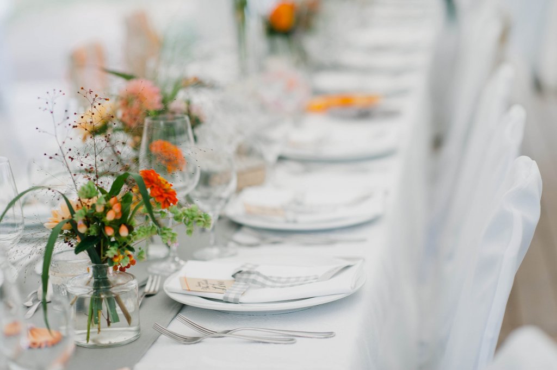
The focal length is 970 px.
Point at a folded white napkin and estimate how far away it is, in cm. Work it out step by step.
Position in the image: (274, 270)
Endpoints: (167, 282), (359, 277)
Size in pixels = √((359 - 167)² + (282 - 277)²) = 192 px
Actual size ≈ 26.0 cm
Distance from the camera = focal length · actual size / size in pixels = 970 · 26.0 / 192 = 131.4 cm
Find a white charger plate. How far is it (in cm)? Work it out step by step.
Position in the image: (258, 307)
Endpoints: (167, 295), (365, 282)
Size in pixels = √((365 - 167)² + (295 - 282)²) = 198 px
Actual size ≈ 25.4 cm
Distance from the camera = focal length · actual size / size in pixels = 970 · 25.4 / 198 = 124.4 cm
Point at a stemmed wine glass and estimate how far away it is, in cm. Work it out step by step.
Position in the image: (170, 165)
Endpoints: (168, 113), (171, 273)
Size in pixels = √((171 - 168)² + (273 - 113)²) = 160 px
Actual size ≈ 22.5 cm
Distance from the camera = focal length · actual size / size in pixels = 970 · 22.5 / 160 = 136.4 cm
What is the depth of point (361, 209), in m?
1.61
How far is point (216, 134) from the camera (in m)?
1.64
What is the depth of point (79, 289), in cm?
118.1
